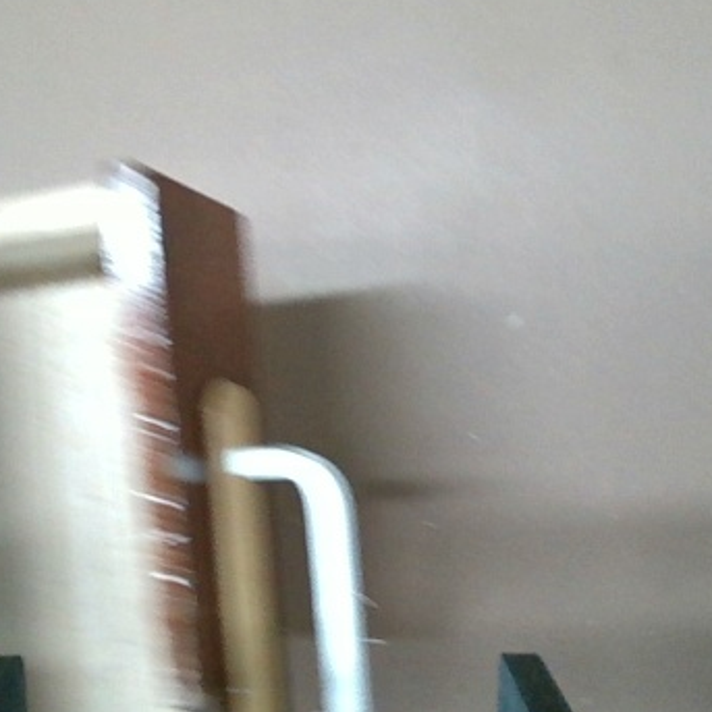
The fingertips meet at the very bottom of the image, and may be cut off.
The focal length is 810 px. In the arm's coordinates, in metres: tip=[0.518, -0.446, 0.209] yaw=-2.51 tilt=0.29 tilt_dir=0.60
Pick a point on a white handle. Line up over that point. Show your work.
White handle: at (335, 663)
Spot straight below the gripper: (348, 571)
Error right in the picture ~ -0.005 m
Error up in the picture ~ -0.029 m
Picture right, in the arm's axes = (cos(yaw), sin(yaw)) = (cos(-2.51), sin(-2.51)) = (-0.807, -0.590)
Picture up, in the arm's axes = (-sin(yaw), cos(yaw)) = (0.590, -0.807)
Move = error right * picture right + error up * picture up = -0.005 * (-0.807, -0.590) + (-0.029) * (0.590, -0.807) = (-0.013, 0.026) m
Target = tip + move = (0.518, -0.446) + (-0.013, 0.026) = (0.505, -0.420) m
Length of the move = sqrt((-0.013)**2 + 0.026**2) = 0.029 m
Lined up already (within 0.02 m)? 0.029 >= 0.02, so no
